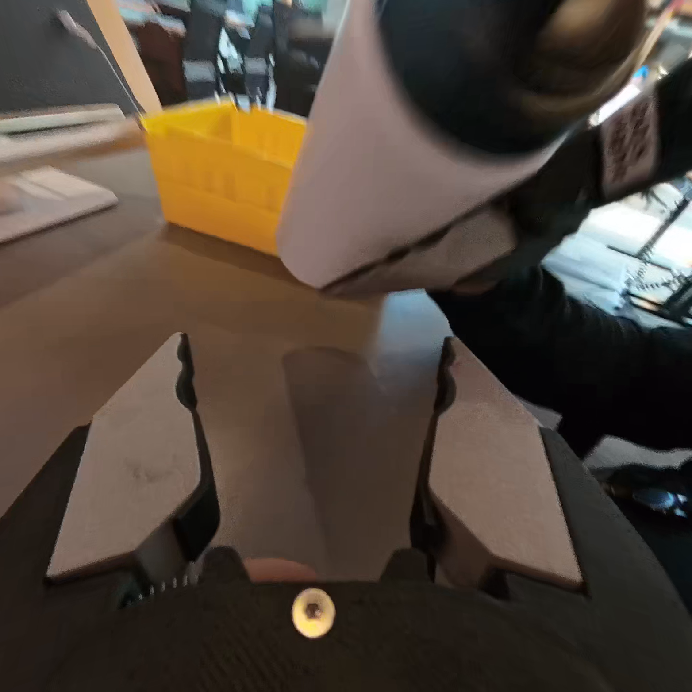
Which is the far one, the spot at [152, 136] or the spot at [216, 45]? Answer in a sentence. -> The spot at [216, 45] is more distant.
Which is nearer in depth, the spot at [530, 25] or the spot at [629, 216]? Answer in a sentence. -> The nearer one is the spot at [530, 25].
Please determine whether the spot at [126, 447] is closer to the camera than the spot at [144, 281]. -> Yes
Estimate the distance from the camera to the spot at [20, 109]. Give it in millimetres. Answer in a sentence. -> The depth is 273mm.
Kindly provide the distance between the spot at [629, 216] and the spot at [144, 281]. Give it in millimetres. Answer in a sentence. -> That's roughly 5993mm.
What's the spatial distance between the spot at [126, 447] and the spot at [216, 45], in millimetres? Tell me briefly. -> Somewhere around 3315mm.
